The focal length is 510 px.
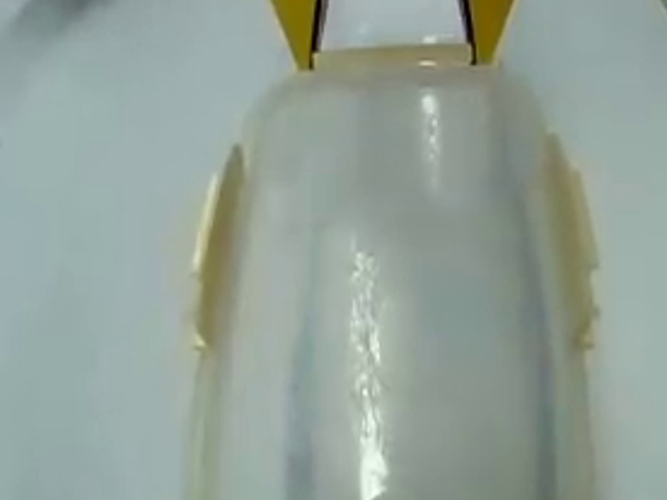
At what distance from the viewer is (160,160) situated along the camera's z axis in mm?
337

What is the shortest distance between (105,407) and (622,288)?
0.268m

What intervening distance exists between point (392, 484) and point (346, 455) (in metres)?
0.019

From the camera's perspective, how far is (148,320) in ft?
0.878

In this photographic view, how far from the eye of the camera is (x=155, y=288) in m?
0.278

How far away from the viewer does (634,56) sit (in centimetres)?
28.9

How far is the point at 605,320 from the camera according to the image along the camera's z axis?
20.3cm

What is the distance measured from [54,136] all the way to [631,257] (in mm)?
453

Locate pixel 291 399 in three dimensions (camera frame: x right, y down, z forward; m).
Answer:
(-0.016, 0.055, 0.185)

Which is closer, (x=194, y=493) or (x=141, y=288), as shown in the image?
(x=194, y=493)

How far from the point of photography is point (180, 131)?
347mm

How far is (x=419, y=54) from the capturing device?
0.618ft

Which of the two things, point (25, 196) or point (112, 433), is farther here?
point (25, 196)

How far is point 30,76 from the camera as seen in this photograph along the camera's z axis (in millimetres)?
515

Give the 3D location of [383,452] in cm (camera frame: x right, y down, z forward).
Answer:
(1.6, 7.0, 16.8)

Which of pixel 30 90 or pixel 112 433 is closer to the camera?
pixel 112 433

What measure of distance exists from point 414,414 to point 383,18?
30.3 centimetres

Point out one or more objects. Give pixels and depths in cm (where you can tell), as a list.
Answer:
- clear plastic container [385,305]
- white table [8,378]: 28.0 cm
